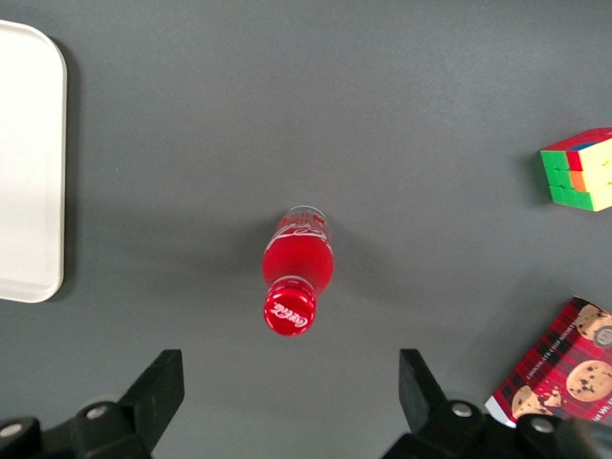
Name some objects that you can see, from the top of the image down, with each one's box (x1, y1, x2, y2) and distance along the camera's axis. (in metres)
white tray: [0, 20, 66, 303]; 0.335 m
Rubik's cube: [540, 127, 612, 211]; 0.311 m
red Coca-Cola bottle: [262, 206, 334, 336]; 0.235 m
red cookie box: [486, 297, 612, 426]; 0.367 m

